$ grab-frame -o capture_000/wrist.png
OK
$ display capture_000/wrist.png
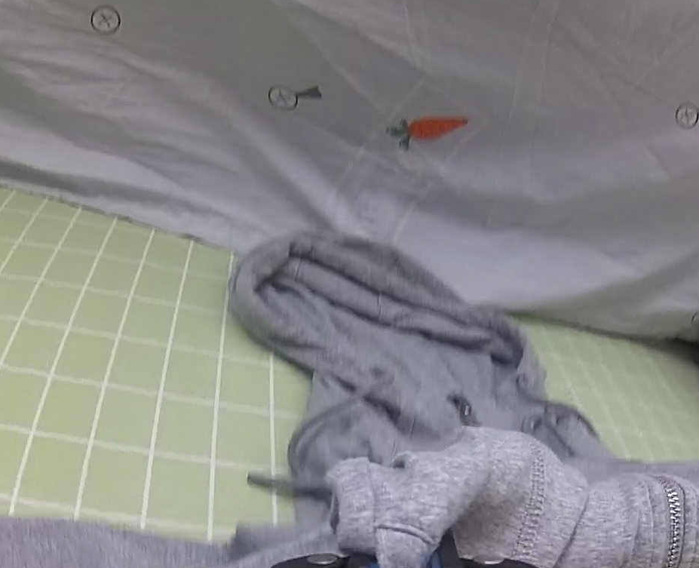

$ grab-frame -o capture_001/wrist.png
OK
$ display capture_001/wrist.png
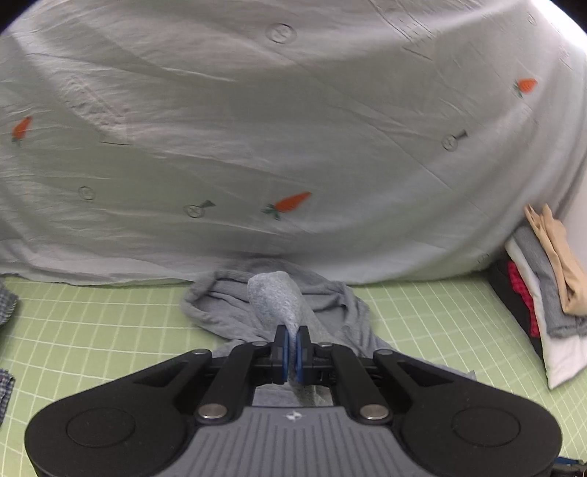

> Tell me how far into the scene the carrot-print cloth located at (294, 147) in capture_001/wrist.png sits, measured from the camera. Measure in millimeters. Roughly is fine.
330
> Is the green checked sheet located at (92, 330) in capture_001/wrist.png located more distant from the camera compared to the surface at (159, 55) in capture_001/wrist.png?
yep
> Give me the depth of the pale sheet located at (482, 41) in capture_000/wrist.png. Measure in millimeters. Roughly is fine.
465
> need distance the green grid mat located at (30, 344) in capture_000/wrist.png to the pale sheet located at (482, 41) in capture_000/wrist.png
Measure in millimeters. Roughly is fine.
435
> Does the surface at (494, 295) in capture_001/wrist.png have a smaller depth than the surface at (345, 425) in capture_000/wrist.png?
nope
